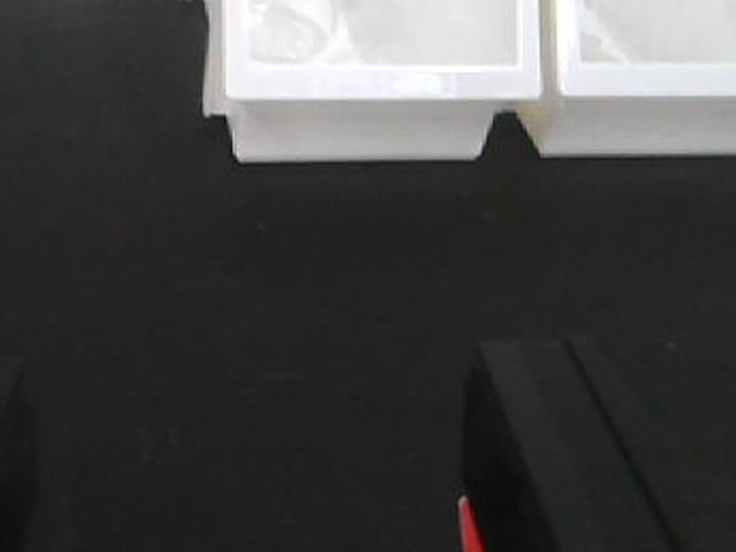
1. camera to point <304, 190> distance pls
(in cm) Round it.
Around 51 cm.
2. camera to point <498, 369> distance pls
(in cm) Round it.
Around 11 cm.
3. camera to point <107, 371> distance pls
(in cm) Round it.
Around 41 cm.
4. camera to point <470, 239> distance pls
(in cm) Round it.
Around 50 cm.
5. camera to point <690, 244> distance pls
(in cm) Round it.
Around 53 cm.
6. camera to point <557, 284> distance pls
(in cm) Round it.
Around 49 cm.
